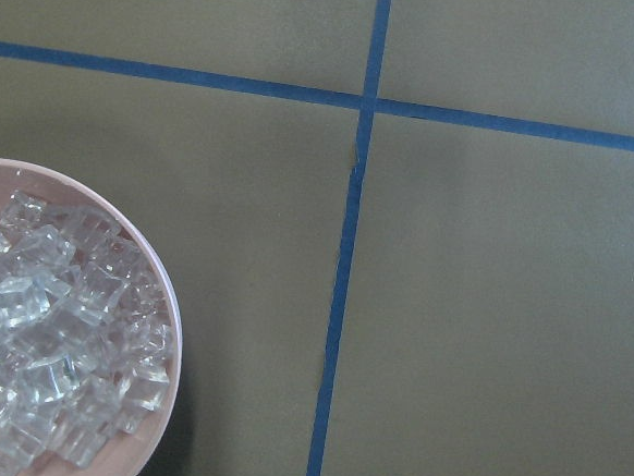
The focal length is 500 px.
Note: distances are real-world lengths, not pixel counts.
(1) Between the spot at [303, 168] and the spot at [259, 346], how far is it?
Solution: Around 131 millimeters
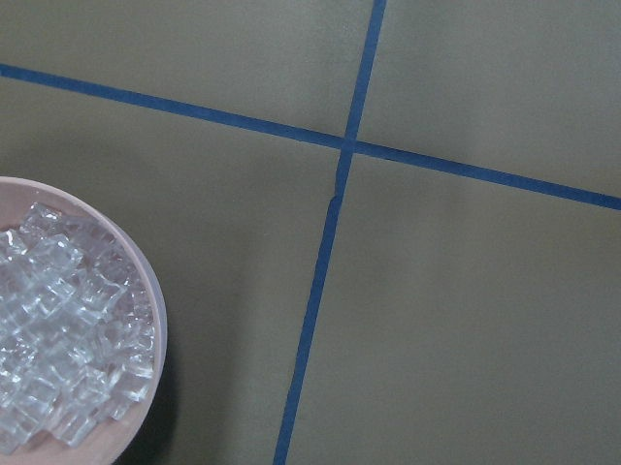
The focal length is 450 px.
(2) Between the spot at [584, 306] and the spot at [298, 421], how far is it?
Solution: Around 254 millimeters
